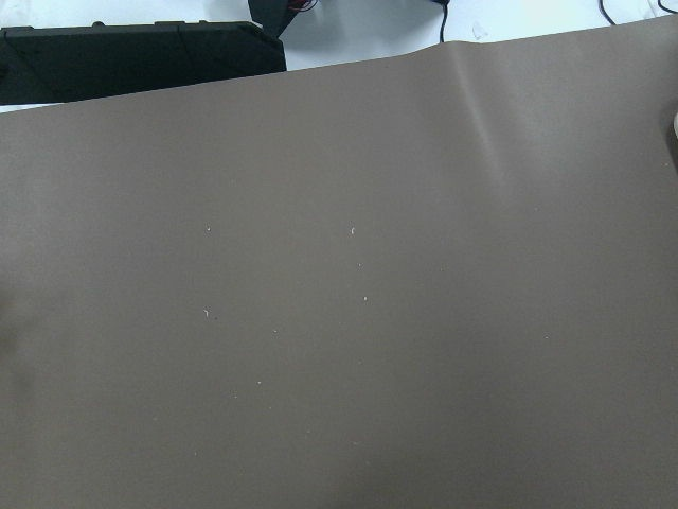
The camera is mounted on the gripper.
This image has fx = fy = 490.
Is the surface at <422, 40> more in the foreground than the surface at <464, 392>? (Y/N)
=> N
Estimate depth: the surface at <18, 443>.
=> 443 mm
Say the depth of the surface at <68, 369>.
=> 462 mm
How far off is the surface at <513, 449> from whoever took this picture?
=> 443 mm
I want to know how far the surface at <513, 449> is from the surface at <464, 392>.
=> 63 mm
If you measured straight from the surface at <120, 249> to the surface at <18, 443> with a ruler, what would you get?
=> 197 mm
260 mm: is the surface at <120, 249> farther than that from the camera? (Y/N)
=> Y
